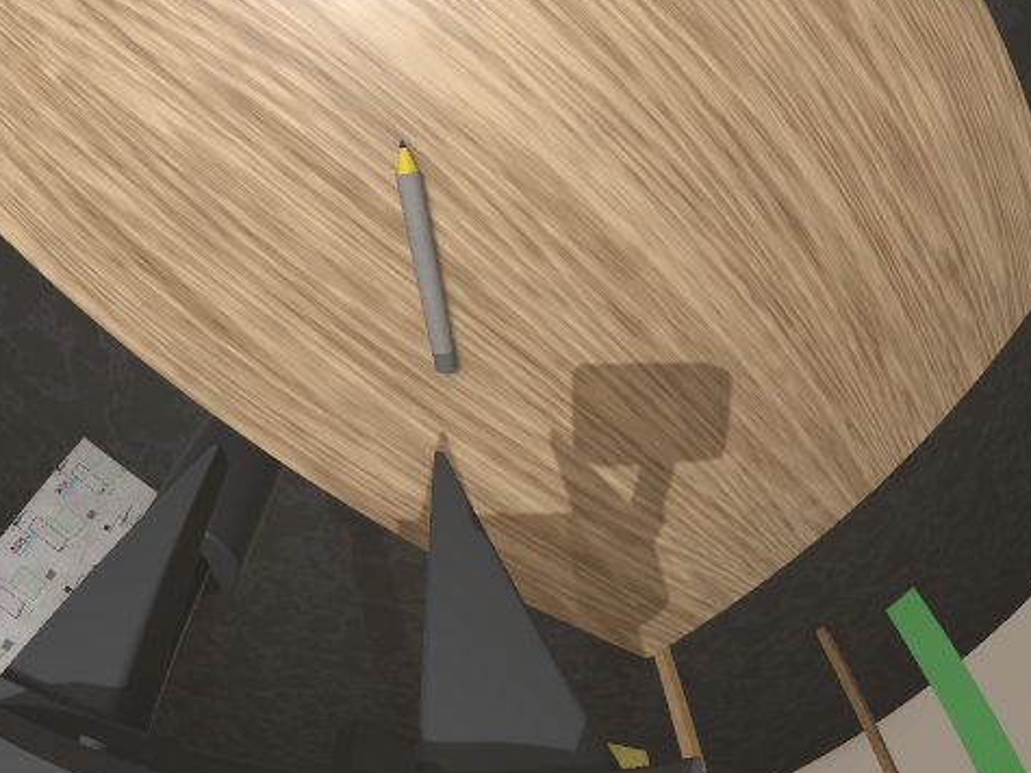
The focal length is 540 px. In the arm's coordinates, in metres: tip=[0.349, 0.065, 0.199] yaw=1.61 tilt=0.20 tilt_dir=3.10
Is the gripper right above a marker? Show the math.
Marker: pixel (424, 261)
Where the gripper would land: (402, 244)
Offset right in the image ≈ 0.012 m
Offset up in the image ≈ -0.006 m
Image right, in the arm's axes = (cos(yaw), sin(yaw)) = (cos(1.61), sin(1.61)) = (-0.039, 0.999)
Image up, in the arm's axes = (-sin(yaw), cos(yaw)) = (-0.999, -0.039)
Move = offset right × image right + offset up × image up = 0.012 × (-0.039, 0.999) + (-0.006) × (-0.999, -0.039) = (0.006, 0.012) m
Target = tip + move = (0.349, 0.065) + (0.006, 0.012) = (0.355, 0.077) m
Length of the move = √(0.006² + 0.012²) = 0.013 m
Lined up (within 0.02 m)? 0.013 < 0.02, so yes
